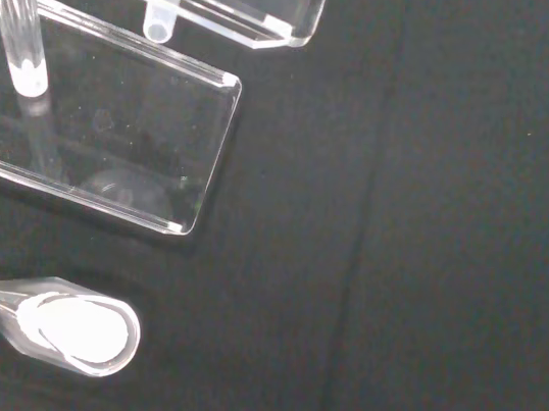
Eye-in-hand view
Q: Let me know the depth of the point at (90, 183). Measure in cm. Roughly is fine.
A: 32 cm
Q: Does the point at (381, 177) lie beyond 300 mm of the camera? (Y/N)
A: Y
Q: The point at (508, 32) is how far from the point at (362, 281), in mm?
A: 209 mm
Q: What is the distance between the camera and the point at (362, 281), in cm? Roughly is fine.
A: 35 cm
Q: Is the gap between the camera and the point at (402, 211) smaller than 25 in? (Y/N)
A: Y
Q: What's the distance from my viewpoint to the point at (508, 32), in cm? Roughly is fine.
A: 42 cm
